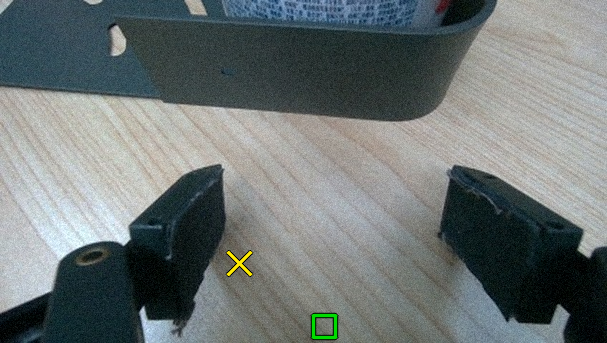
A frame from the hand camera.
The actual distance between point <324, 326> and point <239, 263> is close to 3.2 centimeters.
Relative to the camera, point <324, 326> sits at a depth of 9.0 centimeters.
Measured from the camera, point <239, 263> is 9.9 centimeters away.
